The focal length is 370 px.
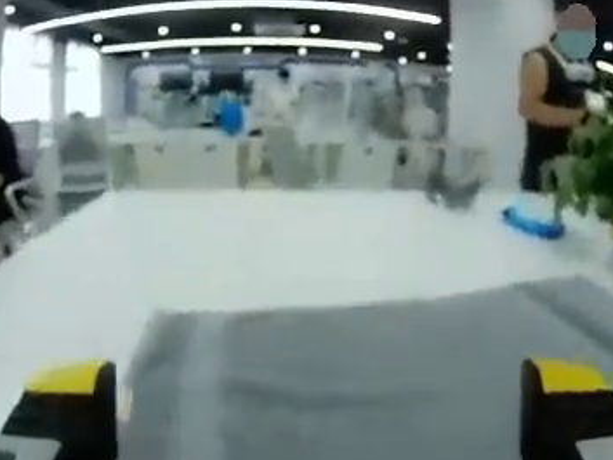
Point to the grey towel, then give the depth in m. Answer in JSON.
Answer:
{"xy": [384, 394], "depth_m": 0.346}

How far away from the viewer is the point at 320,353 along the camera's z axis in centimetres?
42.0

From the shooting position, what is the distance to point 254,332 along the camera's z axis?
457 mm

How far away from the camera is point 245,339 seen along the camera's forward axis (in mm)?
441

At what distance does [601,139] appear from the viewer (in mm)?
562

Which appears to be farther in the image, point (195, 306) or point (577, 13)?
point (577, 13)

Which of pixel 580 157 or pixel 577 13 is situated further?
pixel 577 13

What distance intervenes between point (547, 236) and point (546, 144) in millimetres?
977

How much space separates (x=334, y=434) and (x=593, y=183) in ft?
2.189

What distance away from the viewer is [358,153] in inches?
108.09

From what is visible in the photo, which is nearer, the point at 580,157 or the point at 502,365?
the point at 502,365

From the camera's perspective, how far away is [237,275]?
2.025ft

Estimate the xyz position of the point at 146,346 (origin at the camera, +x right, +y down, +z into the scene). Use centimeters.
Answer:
(-19.4, 14.3, 40.4)

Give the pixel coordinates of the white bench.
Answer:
[263,245]

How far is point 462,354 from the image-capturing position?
15.96 inches

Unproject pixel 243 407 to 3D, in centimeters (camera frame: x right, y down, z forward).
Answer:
(-6.1, 17.2, 32.6)

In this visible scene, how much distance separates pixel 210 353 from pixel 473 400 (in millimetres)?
296

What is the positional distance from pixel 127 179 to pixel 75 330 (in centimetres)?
229.5

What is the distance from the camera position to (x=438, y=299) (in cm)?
54.9
